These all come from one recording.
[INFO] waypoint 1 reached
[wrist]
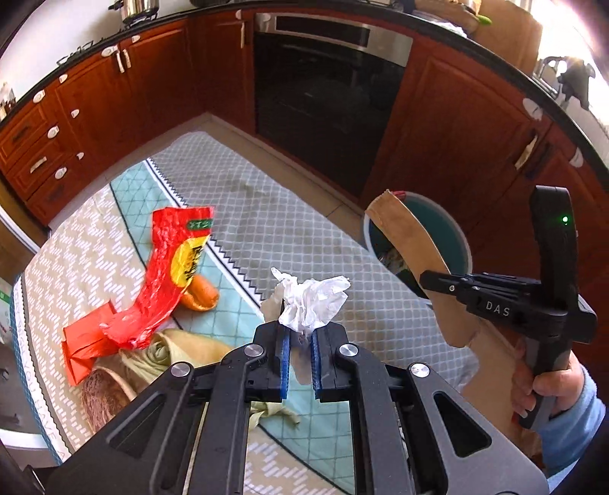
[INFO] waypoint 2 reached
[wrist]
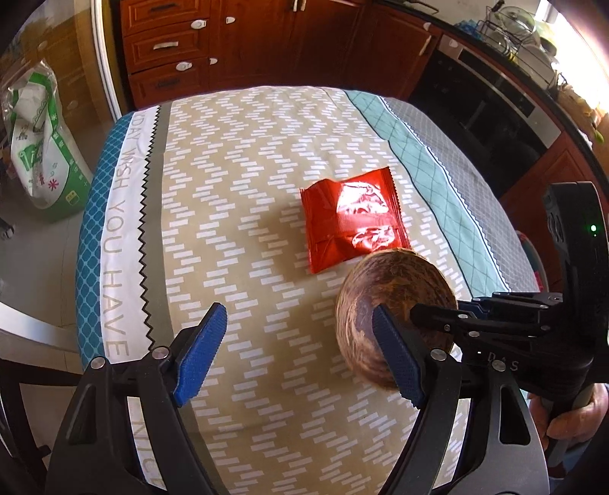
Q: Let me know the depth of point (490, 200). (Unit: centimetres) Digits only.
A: 29.3
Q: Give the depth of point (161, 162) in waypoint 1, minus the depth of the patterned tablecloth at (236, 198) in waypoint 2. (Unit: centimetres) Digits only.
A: 15.9
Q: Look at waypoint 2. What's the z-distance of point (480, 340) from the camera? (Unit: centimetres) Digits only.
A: 8.6
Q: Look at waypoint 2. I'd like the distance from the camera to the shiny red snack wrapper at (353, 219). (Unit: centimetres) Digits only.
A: 16.9
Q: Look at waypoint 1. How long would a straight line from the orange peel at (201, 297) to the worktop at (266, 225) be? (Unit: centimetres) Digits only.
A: 12.2
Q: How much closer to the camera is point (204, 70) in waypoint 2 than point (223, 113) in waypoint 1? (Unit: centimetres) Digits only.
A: 27.6
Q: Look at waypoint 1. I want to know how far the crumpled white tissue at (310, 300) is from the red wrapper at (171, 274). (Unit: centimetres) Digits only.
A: 20.3
